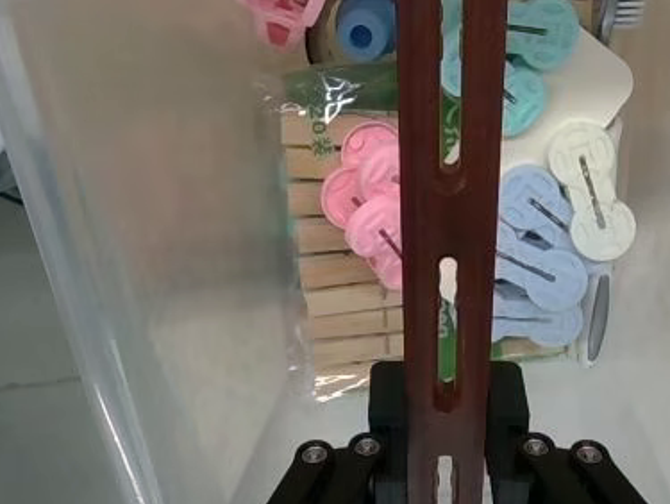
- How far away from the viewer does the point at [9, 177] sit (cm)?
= 77.0
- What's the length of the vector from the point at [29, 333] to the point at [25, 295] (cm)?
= 6.1
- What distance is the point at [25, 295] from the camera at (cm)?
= 103.3
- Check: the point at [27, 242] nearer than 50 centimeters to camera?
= Nope
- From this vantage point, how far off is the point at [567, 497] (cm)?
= 13.5
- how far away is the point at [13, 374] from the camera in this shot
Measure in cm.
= 108.5
